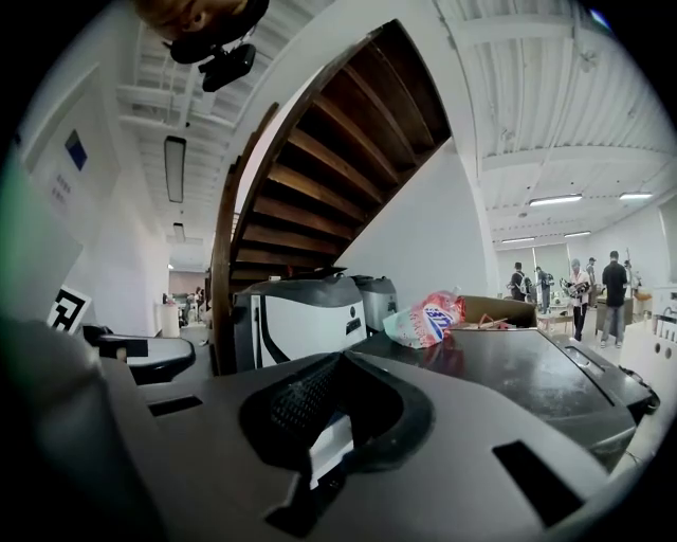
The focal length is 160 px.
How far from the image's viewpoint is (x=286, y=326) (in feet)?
1.922

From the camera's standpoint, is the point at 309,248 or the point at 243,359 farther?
the point at 309,248

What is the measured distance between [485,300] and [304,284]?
108.4 cm

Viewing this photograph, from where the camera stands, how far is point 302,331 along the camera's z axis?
0.572 m

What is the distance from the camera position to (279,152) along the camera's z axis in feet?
2.883

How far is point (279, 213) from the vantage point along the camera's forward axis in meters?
1.291

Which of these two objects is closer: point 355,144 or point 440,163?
point 355,144

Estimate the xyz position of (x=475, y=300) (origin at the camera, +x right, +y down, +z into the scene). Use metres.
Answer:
(0.844, 0.203, 0.849)

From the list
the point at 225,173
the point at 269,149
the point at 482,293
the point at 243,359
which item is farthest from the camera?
the point at 225,173

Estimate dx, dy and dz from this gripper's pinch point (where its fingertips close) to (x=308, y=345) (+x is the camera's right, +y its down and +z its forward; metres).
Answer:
(-0.128, 0.237, 0.453)

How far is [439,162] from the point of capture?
4.562ft

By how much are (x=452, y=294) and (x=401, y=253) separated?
1273mm

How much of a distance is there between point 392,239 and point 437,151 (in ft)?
3.736

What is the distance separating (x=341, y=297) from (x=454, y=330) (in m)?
0.493

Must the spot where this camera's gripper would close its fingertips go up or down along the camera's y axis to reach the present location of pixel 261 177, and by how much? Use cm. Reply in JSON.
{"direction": "up", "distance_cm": 69.5}

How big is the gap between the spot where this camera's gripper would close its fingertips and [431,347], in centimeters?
45.0

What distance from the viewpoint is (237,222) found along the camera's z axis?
1254mm

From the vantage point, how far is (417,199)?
155.5cm

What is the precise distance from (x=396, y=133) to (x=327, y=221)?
1.085 meters

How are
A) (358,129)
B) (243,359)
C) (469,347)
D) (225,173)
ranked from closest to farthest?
(469,347)
(243,359)
(358,129)
(225,173)

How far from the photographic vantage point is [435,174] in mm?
1427

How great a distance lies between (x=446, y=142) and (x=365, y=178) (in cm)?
105.5

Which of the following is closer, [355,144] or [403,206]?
[355,144]

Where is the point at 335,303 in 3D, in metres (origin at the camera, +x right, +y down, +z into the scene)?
(-0.035, 0.146, 0.662)

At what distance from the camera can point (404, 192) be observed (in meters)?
1.627

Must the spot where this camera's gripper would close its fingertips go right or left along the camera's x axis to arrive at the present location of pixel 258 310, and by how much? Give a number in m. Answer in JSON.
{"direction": "left", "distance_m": 0.384}

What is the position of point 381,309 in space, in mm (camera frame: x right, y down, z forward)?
(299, 330, 1246)
